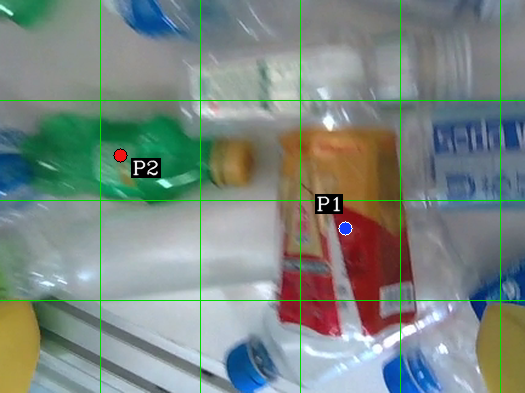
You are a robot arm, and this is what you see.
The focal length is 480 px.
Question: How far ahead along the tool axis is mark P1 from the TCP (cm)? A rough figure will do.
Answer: Approx. 10 cm

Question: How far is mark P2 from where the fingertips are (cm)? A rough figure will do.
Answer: Approx. 22 cm

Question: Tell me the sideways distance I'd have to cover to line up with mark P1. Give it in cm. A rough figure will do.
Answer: 4 cm to the right

